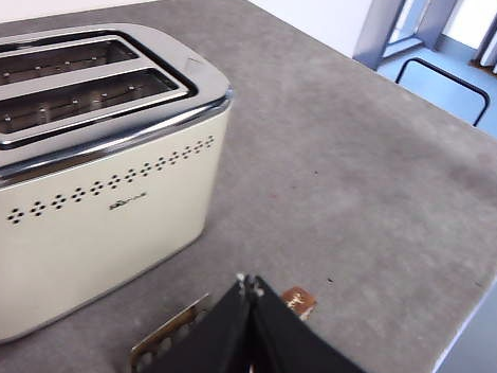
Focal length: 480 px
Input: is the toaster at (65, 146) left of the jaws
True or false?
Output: True
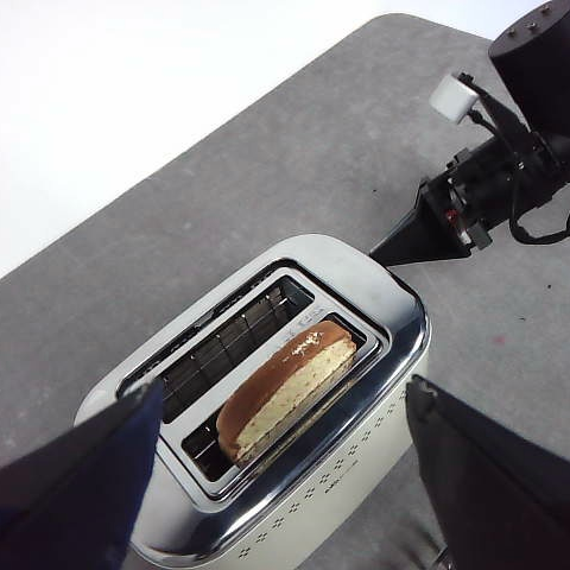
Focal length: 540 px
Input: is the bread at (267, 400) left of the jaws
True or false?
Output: True
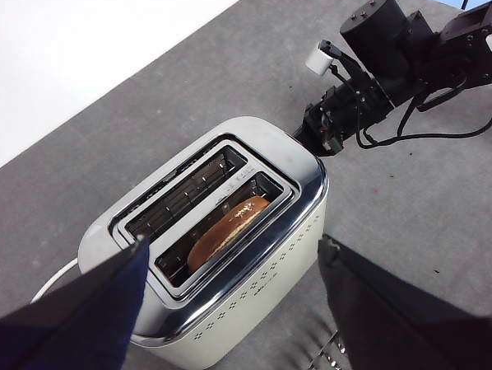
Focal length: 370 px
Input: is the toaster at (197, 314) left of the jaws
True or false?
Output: True
